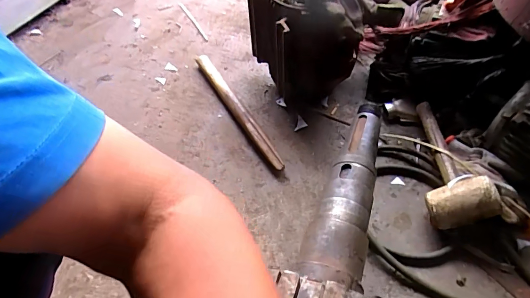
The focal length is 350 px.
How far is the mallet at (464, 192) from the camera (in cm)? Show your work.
Edges: (427, 102), (457, 227)
Actual span ≈ 23.9 cm
Span in pixels = √((457 - 427)² + (227 - 102)²) = 129 px
Distance = focal length · actual span / span in pixels = 350 · 23.9 / 129 = 64.8 cm
